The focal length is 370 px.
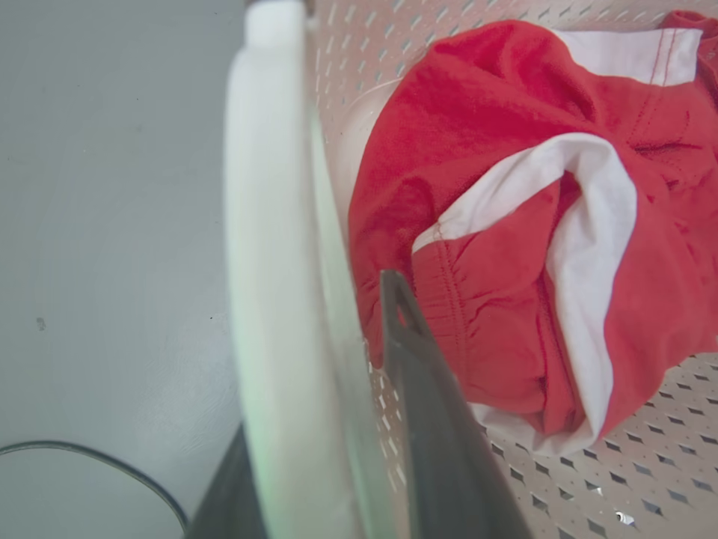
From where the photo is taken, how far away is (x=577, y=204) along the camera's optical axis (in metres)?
0.179

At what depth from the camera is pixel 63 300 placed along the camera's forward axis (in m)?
0.386

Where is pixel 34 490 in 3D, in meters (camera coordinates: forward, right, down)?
(0.382, -0.342, 0.234)

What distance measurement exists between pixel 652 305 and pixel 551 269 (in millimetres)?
54

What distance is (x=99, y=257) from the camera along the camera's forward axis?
386 mm

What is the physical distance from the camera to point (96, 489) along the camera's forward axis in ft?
1.264

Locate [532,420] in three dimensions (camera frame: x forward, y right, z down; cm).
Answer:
(20.6, 9.8, 8.5)

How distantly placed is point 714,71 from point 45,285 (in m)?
0.585

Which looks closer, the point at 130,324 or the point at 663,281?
the point at 663,281

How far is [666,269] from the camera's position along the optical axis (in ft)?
0.576

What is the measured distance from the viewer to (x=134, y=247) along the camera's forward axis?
386mm

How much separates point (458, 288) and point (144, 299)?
34.0cm

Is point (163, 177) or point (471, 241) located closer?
point (471, 241)

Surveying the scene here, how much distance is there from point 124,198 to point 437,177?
0.351m

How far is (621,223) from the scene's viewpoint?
172 millimetres

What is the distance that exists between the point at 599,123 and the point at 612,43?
0.181ft

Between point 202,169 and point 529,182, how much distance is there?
34.9cm

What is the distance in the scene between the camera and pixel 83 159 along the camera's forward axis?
1.289 feet

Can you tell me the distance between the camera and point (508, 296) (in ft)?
0.599

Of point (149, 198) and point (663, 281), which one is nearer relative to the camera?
point (663, 281)

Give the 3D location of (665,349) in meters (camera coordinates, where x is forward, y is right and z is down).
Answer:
(0.180, 0.156, 0.041)
